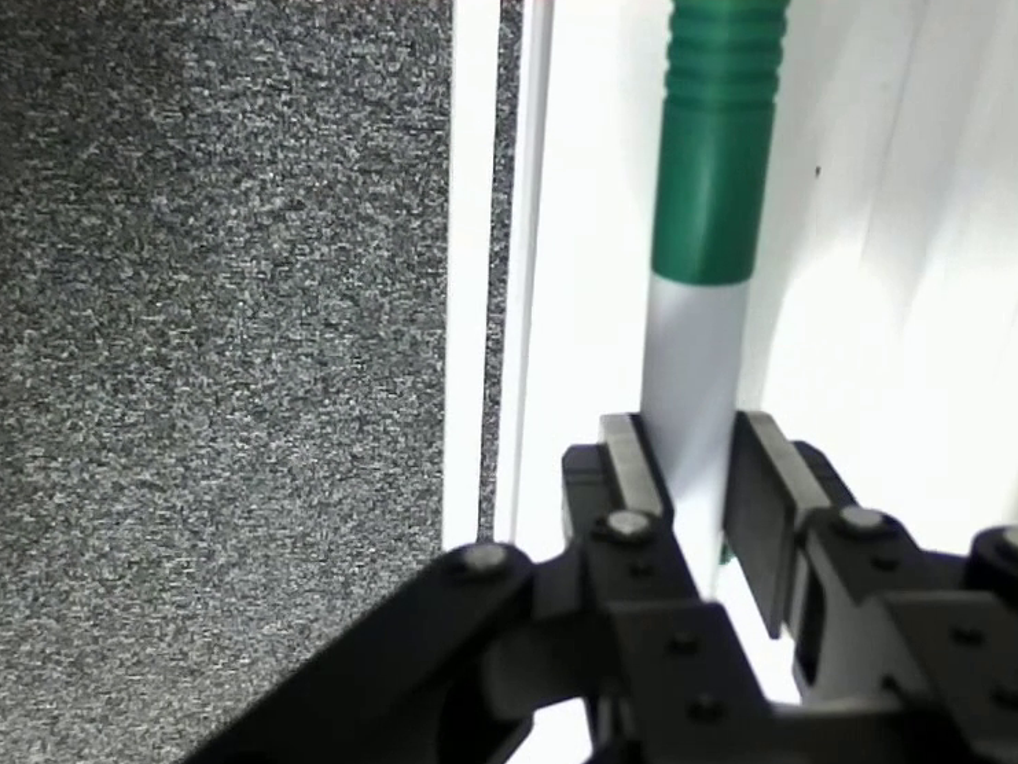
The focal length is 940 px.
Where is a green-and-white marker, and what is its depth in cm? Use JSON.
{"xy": [723, 57], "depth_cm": 14.1}
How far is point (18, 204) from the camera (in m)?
0.736
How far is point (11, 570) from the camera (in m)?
0.887
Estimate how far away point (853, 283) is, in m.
0.199
